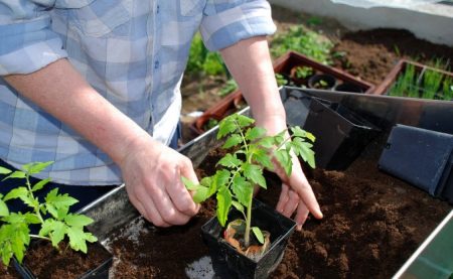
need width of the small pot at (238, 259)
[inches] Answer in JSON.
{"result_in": 4}
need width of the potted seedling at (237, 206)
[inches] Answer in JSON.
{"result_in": 7}
